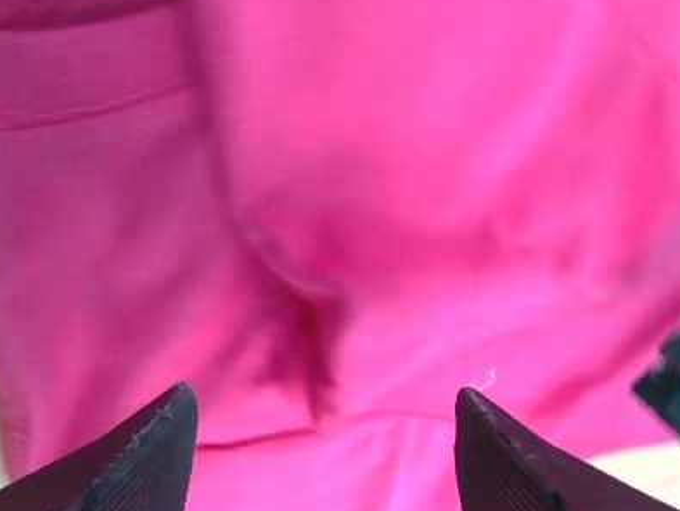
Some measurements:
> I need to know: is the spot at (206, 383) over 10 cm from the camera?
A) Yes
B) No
A
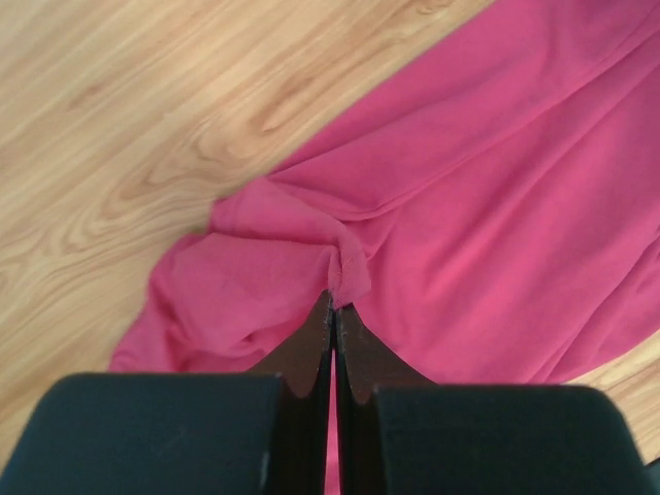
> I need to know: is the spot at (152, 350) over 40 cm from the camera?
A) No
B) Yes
A
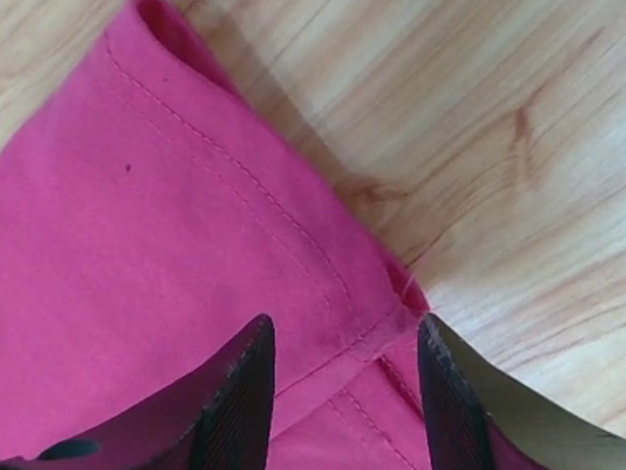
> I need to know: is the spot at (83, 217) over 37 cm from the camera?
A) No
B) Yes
A
